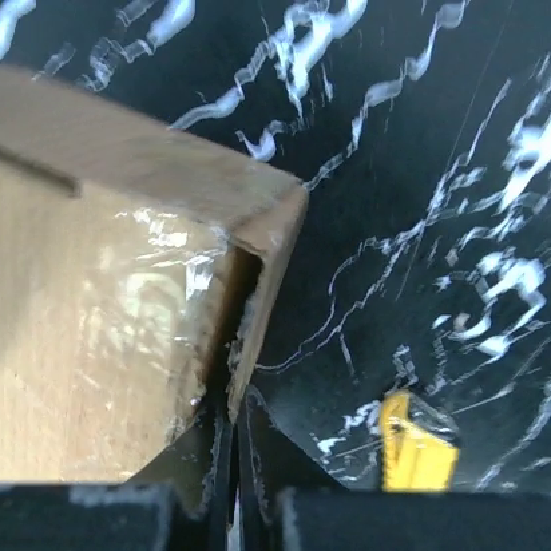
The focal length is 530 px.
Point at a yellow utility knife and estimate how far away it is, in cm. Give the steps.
Location: (419, 435)
Edges: (383, 440), (458, 440)
Apparent span = 458 - 383 = 75 px
Actual span ≈ 2.9 cm
Depth = focal length · actual span / apparent span = 530 · 2.9 / 75 = 20.5 cm
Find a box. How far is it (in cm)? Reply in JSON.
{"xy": [71, 250], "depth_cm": 10.8}
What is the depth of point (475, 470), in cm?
22.0
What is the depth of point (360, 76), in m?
0.214
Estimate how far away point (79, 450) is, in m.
0.130
